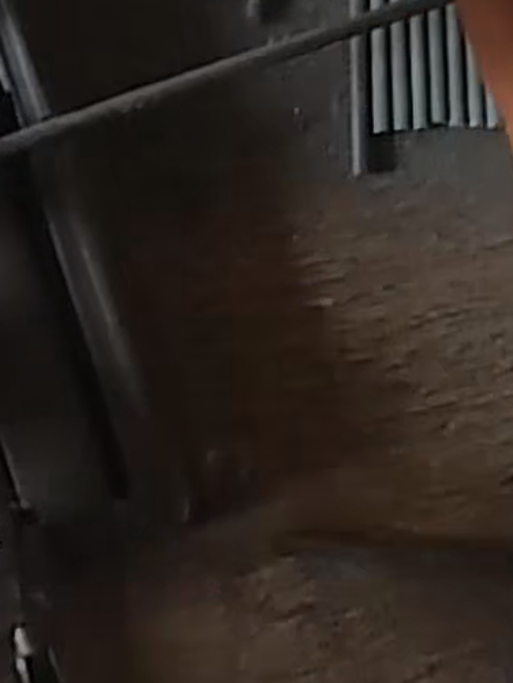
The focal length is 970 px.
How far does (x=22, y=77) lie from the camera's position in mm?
541

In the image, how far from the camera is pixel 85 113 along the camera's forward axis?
0.535 m

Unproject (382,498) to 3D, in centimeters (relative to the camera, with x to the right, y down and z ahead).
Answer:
(7.6, 9.4, 60.6)

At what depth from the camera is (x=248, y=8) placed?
60.1cm

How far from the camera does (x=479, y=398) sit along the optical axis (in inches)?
24.30

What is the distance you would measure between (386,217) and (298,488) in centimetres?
17.6

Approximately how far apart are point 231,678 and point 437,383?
0.708 ft

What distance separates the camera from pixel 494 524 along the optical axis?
60.3 cm

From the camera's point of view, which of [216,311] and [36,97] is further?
[216,311]

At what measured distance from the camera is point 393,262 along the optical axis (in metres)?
0.614

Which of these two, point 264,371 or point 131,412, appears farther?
point 264,371

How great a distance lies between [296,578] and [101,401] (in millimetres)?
167

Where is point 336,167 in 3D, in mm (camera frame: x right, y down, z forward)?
(51, -111, 612)

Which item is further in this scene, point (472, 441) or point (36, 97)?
point (472, 441)

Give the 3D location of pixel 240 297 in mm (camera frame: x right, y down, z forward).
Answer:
(-10, -28, 609)

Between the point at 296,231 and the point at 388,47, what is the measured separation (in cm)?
13.1

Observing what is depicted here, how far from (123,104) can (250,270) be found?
13.5 centimetres

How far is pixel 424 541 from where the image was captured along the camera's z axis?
1.981ft

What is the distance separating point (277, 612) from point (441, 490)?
0.404ft

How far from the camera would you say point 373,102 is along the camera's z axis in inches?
23.81

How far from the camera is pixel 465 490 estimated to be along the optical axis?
608 mm
